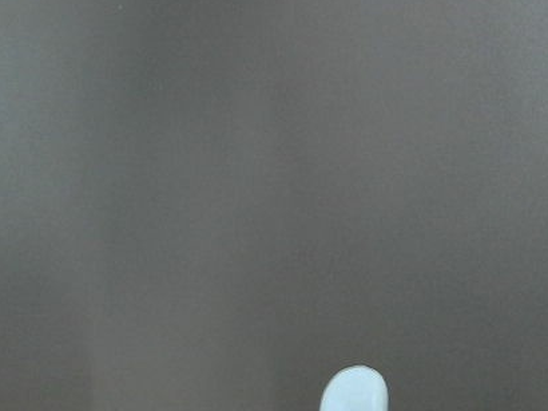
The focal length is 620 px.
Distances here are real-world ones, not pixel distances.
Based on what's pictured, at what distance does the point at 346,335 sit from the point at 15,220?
7.68 inches

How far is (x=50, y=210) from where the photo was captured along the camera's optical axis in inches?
13.40

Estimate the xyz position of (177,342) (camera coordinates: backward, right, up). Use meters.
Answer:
(-0.298, -0.046, -0.065)

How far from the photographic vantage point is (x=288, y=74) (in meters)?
0.318

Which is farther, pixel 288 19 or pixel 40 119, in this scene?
pixel 40 119

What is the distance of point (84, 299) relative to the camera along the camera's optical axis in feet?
1.048

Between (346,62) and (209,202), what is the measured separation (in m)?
0.099

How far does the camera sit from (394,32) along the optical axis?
306 mm

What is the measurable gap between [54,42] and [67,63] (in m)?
0.019

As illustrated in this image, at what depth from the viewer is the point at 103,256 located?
322mm

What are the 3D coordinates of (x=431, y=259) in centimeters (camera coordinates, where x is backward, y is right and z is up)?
(-27.1, 7.0, -2.4)

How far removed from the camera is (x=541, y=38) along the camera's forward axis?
0.925 feet

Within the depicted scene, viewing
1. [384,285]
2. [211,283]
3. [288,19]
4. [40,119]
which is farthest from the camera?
[40,119]

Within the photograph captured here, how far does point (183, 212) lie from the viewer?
1.034ft

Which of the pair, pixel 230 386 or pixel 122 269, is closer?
pixel 230 386

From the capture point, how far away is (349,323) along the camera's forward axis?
27.5 cm

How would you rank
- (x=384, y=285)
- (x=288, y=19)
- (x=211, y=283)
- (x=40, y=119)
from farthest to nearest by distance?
(x=40, y=119), (x=288, y=19), (x=211, y=283), (x=384, y=285)

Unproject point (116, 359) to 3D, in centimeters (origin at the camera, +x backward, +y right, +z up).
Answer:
(-30.5, -7.7, -7.5)

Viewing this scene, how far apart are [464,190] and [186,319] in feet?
0.472

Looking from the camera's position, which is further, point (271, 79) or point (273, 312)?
point (271, 79)

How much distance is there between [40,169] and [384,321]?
20.8 centimetres

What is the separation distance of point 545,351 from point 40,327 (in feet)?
0.796

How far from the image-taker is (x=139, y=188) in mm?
327
